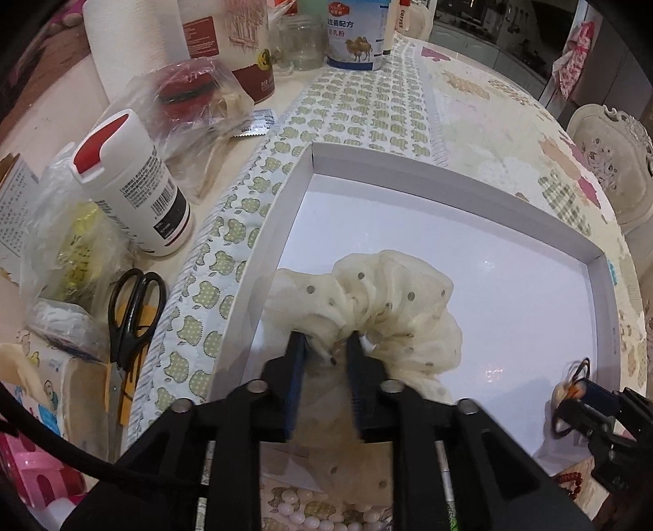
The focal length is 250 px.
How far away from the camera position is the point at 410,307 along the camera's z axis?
11.9 cm

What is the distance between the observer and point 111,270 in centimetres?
14.2

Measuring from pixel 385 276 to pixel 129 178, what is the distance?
153 mm

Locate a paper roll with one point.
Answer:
(123, 45)

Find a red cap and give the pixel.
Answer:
[98, 142]

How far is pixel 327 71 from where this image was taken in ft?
1.01

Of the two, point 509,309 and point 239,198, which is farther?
point 239,198

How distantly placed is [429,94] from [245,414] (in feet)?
1.41

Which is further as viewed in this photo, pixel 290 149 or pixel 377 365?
pixel 290 149

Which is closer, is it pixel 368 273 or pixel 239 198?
pixel 368 273

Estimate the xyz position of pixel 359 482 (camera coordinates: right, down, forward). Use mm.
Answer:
(19, 121, 108)

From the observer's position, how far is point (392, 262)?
0.413ft

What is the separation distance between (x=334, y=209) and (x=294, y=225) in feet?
0.10

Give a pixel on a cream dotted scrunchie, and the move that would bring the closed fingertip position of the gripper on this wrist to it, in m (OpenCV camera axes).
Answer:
(380,311), offset (0.026, -0.017, -0.011)

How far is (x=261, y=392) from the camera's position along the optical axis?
7.2cm

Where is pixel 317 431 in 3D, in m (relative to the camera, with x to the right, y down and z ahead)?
(-0.005, 0.087, 0.121)

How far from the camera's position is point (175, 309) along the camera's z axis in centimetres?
14.6

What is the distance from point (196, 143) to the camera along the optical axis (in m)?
0.19

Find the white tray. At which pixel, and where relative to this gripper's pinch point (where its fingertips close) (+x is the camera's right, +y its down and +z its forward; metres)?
(449, 180), offset (0.097, -0.108, 0.039)

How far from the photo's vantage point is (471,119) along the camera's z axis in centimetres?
26.8

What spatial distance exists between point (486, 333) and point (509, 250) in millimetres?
81
